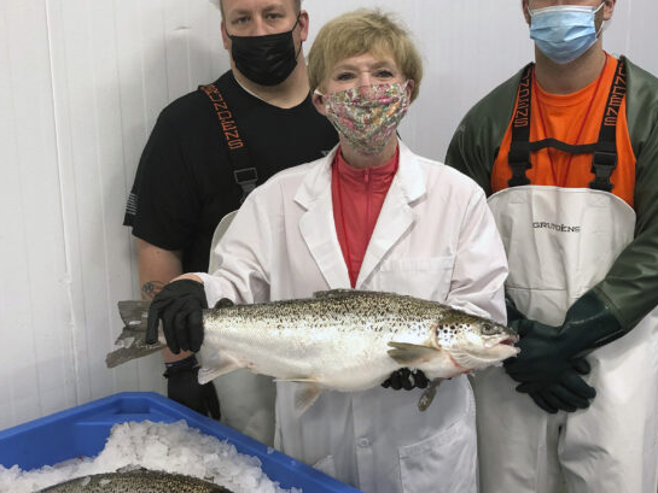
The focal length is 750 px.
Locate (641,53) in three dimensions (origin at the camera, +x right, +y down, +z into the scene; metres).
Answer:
(1.58, -0.98, 3.79)

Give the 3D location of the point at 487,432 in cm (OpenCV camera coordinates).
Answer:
(54, 63, 256)

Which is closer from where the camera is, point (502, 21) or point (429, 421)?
point (429, 421)

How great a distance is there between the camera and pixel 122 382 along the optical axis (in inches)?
97.1

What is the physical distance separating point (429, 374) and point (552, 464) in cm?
113

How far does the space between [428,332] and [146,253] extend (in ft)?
3.35

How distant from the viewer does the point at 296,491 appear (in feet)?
5.75

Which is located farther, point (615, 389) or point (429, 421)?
point (615, 389)

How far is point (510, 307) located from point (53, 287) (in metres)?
1.40

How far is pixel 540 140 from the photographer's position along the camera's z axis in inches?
92.3

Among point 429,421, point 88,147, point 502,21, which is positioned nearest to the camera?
point 429,421

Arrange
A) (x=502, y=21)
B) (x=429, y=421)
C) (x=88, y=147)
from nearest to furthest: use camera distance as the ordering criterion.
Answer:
(x=429, y=421) < (x=88, y=147) < (x=502, y=21)

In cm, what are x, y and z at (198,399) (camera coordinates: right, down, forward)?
(-39, 46, 229)

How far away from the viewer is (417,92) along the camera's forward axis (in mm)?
1942

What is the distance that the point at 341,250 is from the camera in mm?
1855

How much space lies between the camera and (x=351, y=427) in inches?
76.2

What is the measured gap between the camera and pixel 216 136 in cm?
223

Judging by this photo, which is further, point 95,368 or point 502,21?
point 502,21

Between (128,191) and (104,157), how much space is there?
0.13 meters

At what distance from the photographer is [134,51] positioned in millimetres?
2326

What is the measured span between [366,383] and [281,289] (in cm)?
40

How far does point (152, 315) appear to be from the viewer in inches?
65.4

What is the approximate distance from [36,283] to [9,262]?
0.11 metres
